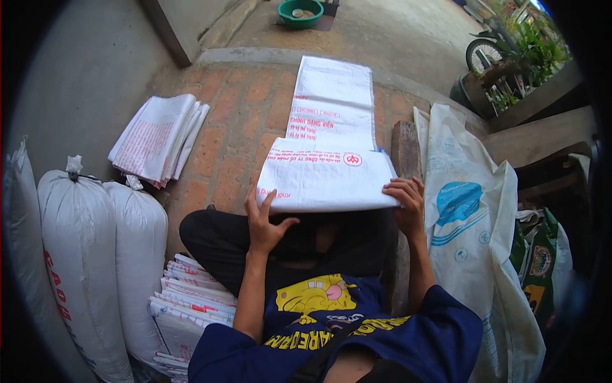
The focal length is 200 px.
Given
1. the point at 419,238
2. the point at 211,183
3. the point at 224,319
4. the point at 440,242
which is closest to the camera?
the point at 419,238

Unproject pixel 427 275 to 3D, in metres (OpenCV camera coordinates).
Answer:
(0.286, 0.196, 0.355)

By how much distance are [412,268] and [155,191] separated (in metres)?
0.822

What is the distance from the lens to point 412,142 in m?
0.624

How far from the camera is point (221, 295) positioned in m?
0.494

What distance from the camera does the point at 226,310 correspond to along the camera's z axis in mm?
457

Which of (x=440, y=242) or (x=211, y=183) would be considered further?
(x=211, y=183)

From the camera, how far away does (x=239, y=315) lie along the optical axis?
375mm

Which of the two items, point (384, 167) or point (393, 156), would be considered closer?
point (384, 167)

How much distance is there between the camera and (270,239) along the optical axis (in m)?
0.431

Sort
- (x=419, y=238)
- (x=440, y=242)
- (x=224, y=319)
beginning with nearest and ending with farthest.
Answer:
(x=419, y=238), (x=224, y=319), (x=440, y=242)

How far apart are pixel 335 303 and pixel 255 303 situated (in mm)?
187

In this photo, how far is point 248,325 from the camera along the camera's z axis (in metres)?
0.352

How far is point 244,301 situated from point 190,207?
1.328ft

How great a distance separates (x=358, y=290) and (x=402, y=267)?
0.218 metres

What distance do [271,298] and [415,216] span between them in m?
0.384

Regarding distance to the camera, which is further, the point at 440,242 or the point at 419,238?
the point at 440,242

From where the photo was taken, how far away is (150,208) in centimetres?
44.1

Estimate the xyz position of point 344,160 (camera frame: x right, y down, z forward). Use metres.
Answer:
(0.102, -0.077, 0.489)

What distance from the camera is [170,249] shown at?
0.578m

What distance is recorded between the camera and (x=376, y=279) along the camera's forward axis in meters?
0.481

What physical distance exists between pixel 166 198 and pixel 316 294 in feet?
1.965

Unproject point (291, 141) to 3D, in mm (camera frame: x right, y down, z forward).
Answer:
(-38, -142, 555)
